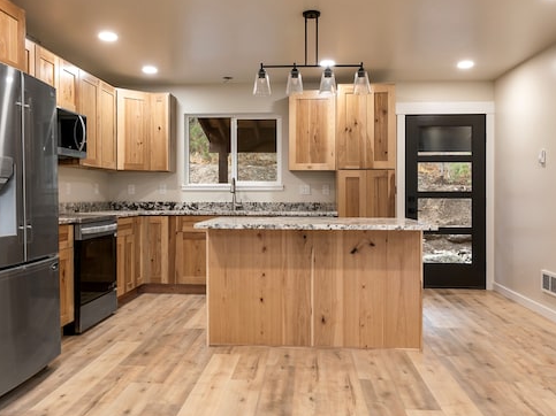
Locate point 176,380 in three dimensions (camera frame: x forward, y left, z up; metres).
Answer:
(2.83, 0.58, -1.00)

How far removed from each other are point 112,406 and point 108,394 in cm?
16

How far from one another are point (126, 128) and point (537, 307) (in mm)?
4437

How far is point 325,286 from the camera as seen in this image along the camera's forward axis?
344 centimetres

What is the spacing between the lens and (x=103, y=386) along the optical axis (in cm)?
273

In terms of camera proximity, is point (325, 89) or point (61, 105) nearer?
point (325, 89)

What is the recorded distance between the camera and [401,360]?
320 centimetres

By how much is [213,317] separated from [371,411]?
141 cm

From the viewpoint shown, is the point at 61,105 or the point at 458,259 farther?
the point at 458,259

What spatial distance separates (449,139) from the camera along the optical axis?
559 centimetres

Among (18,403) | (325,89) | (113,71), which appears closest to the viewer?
(18,403)

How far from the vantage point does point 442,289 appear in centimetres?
561

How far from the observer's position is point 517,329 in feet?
12.9

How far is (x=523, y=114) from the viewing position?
4804mm

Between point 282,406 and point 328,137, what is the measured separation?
339cm

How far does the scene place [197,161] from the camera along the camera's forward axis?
5890 millimetres

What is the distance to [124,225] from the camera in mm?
4779

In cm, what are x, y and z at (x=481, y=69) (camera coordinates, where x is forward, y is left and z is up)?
(506, -210, 144)

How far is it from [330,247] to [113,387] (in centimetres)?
163

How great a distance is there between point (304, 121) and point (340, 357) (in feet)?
9.42

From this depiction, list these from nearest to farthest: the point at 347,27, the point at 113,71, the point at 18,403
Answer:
the point at 18,403 < the point at 347,27 < the point at 113,71

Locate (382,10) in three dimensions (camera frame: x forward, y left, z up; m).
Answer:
(3.45, -0.74, 1.40)

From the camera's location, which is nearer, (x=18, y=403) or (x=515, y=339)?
(x=18, y=403)
